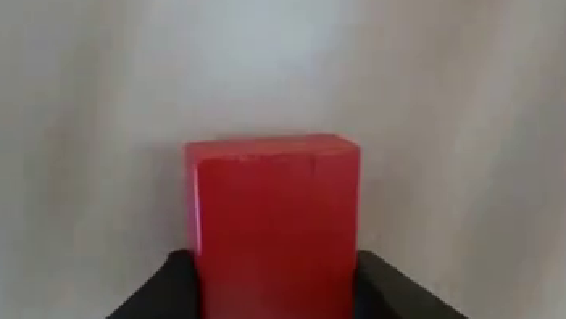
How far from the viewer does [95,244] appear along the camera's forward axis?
10.4 centimetres

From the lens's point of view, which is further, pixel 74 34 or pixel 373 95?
pixel 373 95

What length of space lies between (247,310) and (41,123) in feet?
0.175

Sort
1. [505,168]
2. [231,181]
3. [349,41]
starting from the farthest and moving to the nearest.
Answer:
1. [505,168]
2. [349,41]
3. [231,181]

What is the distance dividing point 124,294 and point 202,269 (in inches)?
0.97

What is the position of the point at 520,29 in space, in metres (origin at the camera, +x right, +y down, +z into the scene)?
(0.052, -0.029, 0.128)

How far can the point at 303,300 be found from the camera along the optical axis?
0.331ft

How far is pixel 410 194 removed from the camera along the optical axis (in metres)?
0.127

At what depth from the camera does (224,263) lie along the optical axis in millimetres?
96

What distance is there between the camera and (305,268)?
3.92 inches

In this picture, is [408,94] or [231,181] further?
[408,94]

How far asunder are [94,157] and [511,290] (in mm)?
110

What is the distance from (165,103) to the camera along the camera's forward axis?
0.104 meters

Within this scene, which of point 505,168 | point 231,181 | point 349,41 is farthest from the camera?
point 505,168

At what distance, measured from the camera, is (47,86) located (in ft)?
0.313

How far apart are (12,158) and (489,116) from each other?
10.5cm

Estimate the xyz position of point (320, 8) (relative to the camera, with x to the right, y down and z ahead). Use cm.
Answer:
(0.7, -3.1, 11.1)

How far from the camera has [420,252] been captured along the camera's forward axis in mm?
131

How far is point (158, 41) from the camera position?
0.332ft

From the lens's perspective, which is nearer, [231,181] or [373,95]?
[231,181]

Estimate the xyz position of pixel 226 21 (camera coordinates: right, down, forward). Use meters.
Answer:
(-0.011, -0.027, 0.105)

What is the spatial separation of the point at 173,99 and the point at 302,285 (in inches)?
1.74
